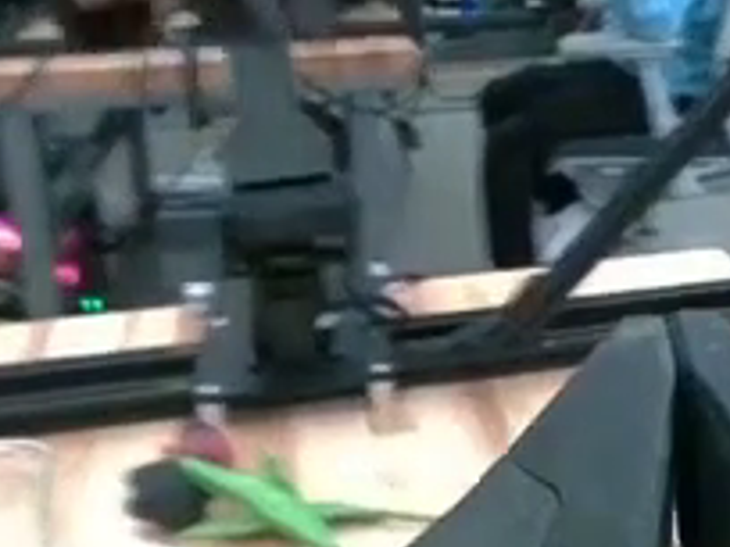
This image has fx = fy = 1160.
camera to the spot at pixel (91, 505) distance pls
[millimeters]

693

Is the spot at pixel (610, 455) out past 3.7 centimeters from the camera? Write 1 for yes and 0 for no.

1

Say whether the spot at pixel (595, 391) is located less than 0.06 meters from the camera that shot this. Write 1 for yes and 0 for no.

0

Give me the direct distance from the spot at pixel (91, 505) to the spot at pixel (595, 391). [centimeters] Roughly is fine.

64

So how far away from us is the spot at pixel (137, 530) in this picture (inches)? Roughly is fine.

26

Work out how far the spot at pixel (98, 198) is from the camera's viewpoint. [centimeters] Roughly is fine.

288

